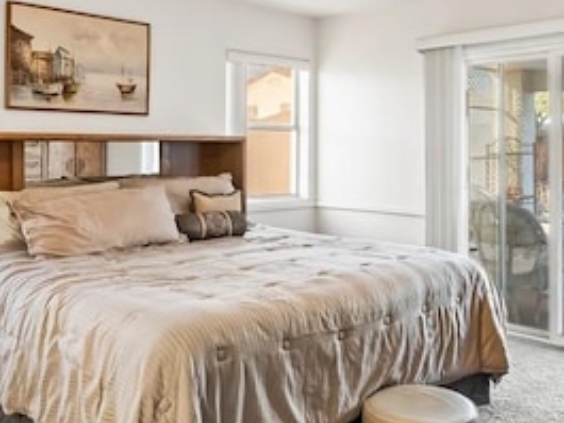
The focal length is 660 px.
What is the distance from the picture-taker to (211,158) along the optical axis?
489 centimetres

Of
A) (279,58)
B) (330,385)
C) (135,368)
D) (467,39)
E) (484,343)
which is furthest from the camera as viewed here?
(279,58)

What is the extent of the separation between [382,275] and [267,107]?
2.97 meters

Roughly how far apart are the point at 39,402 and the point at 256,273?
0.97m

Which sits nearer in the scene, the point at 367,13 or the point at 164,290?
the point at 164,290

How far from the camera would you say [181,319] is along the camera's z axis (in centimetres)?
221

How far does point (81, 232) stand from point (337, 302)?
154 cm

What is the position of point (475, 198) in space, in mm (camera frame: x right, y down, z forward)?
(1433, -101, 4811)

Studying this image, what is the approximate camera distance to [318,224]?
5796 mm

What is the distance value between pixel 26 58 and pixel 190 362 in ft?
8.97

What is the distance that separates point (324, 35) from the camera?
5.60 meters

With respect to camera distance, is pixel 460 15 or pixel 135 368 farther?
pixel 460 15

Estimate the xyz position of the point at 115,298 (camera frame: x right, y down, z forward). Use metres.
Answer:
(-0.60, 0.31, 2.51)

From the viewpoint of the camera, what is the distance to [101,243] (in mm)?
3510

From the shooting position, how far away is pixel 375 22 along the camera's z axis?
17.1ft

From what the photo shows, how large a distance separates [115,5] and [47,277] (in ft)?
7.44

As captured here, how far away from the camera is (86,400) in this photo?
92.7 inches

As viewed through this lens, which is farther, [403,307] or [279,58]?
[279,58]

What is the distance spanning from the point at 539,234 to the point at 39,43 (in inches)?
137

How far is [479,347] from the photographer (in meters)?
3.24

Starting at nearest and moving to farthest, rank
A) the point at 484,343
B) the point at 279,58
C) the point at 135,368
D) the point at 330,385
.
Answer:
the point at 135,368
the point at 330,385
the point at 484,343
the point at 279,58

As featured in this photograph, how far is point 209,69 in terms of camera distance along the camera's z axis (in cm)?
498

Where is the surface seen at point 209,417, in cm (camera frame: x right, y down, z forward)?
(-22, 63, 214)
